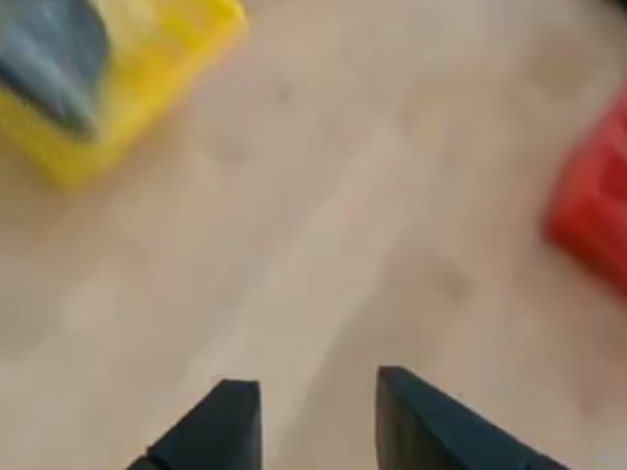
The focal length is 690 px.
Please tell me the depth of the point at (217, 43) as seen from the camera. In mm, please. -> 308 millimetres.
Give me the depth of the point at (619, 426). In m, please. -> 0.382 metres.
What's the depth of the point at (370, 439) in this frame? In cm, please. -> 32.3 centimetres.
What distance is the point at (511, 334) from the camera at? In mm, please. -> 379 millimetres.
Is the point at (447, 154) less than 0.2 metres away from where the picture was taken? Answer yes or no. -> No.
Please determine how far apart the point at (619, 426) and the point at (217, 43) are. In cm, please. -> 29.0 centimetres.
